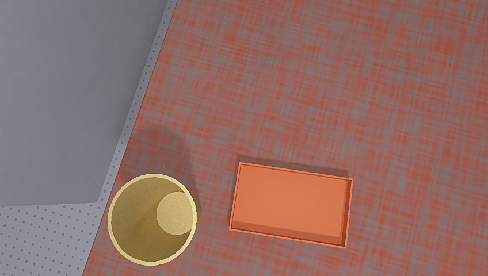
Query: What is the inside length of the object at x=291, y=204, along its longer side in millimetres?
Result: About 120 mm
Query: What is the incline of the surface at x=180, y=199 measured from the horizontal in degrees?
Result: About 0°
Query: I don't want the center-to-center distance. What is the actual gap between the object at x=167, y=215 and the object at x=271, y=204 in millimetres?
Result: About 32 mm
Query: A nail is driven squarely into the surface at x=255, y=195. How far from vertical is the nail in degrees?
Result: About 0°
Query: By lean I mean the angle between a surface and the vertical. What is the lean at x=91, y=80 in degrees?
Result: About 0°
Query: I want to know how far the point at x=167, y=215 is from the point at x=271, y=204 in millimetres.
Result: About 116 mm
